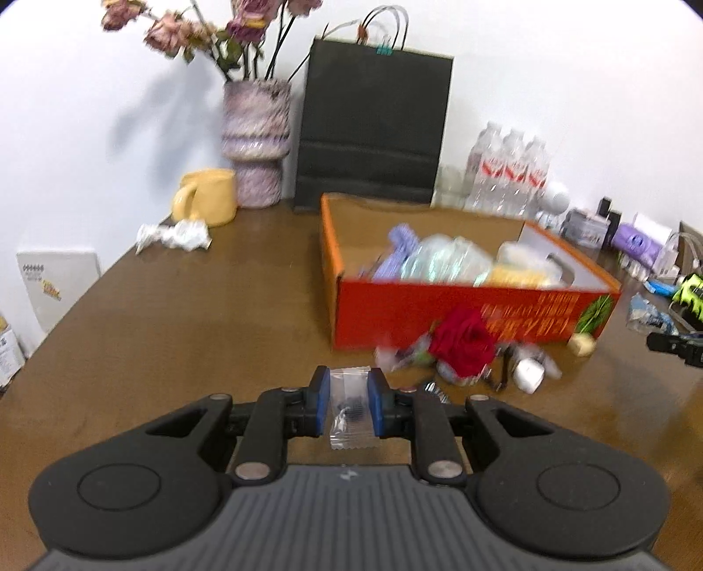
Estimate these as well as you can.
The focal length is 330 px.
Operator: How far does the camera sit from the yellow mug at column 207, row 198 in centimetres?
Robot: 46 centimeters.
Operator: Tell me the distance from the viewpoint to the point at column 355, row 471. In centimetres, please.
Robot: 6 centimeters.
Operator: Is the white cap at column 530, row 374 nearer the camera than the brown table at column 198, row 308 is?
Robot: Yep.
Operator: Would the black paper bag at column 374, row 128 be farther from the viewpoint than the red cardboard box at column 440, row 308?
Robot: Yep.
Operator: Distance of the point at column 552, row 149 from the lens in centimetres?
Robot: 65 centimeters.
Operator: What's the range from the camera to the point at column 518, row 80 in centimetres?
Robot: 56 centimeters.
Operator: What's the camera depth reading for the point at column 274, row 26 in centimetres?
Robot: 49 centimeters.
